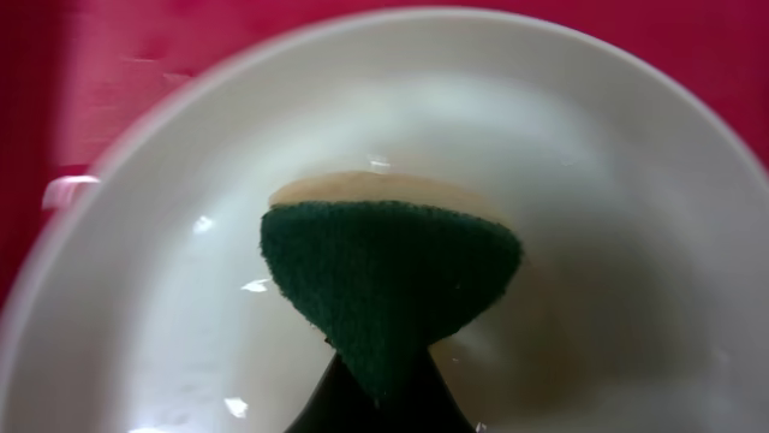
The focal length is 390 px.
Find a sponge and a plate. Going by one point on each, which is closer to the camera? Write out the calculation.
Sponge: pixel (391, 250), depth ~ 7.1 cm
Plate: pixel (482, 100), depth ~ 10.1 cm
Compare the depths: 7.1 < 10.1
Answer: sponge
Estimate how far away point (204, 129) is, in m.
0.095
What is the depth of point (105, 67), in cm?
9.1
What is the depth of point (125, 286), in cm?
9.6
